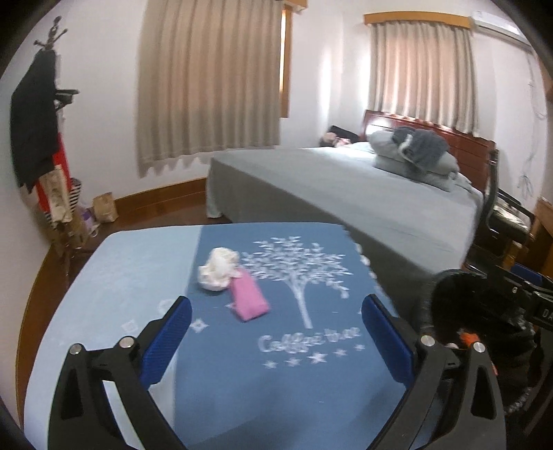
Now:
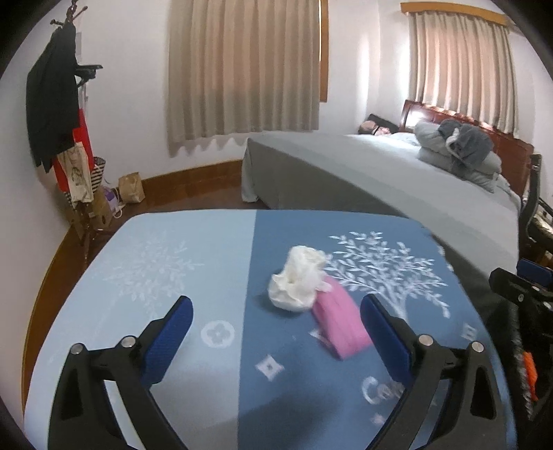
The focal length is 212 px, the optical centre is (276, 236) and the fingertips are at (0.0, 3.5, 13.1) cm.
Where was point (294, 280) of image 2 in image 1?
[214, 269]
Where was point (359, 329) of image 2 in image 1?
[257, 302]
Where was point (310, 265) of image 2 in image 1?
[223, 259]
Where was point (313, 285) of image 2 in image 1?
[224, 272]
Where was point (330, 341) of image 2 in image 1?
[237, 309]
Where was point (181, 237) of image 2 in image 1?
[147, 248]
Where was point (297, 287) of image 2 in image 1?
[214, 274]
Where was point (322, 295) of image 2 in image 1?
[234, 280]
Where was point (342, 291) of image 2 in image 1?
[248, 277]
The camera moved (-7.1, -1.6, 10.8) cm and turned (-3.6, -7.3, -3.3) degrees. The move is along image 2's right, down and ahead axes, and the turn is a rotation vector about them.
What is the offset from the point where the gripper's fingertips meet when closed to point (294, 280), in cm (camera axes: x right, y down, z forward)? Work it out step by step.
In image 1: (214, 269)
Lens distortion: too large to triangulate
Depth ≈ 19.1 cm
Right of the camera = (x − centre x) × depth / focal length = (294 − 276) × 19.1 / 212 = 1.6 cm
Down from the camera = (y − centre y) × depth / focal length = (280 − 236) × 19.1 / 212 = 4.0 cm
From the fingertips = (right, down, depth) − fingertips = (1.6, 4.0, 19.1) − (0.0, 3.5, 13.1) = (1.6, 0.5, 6.0) cm
Would the fingertips close on that exact spot? no
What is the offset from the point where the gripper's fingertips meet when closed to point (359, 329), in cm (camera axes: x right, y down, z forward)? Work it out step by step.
In image 1: (257, 302)
Lens distortion: too large to triangulate
Depth ≈ 16.6 cm
Right of the camera ≈ 7.5 cm
Down from the camera ≈ 8.4 cm
From the fingertips = (right, down, depth) − fingertips = (7.5, 8.4, 16.6) − (0.0, 3.5, 13.1) = (7.5, 4.9, 3.5) cm
Would the fingertips close on that exact spot? no
